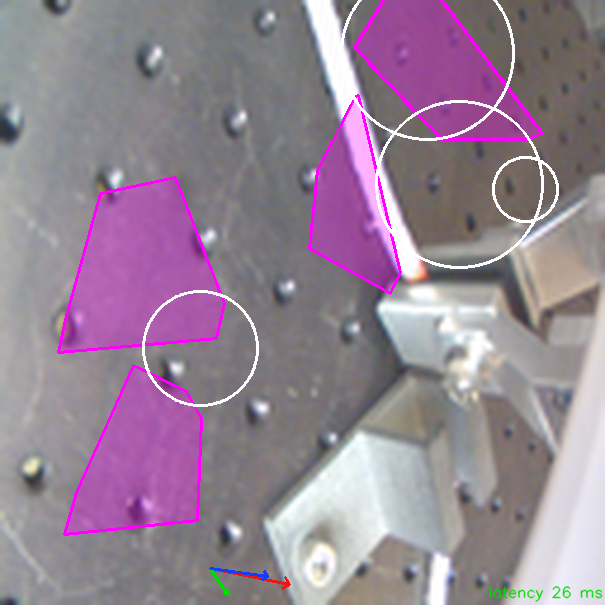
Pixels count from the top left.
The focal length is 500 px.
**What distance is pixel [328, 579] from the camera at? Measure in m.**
0.129

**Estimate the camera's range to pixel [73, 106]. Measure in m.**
0.095

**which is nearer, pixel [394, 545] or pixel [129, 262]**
pixel [129, 262]

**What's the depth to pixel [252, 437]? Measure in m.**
0.121

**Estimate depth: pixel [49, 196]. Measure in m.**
0.093

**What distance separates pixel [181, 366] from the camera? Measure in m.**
0.110

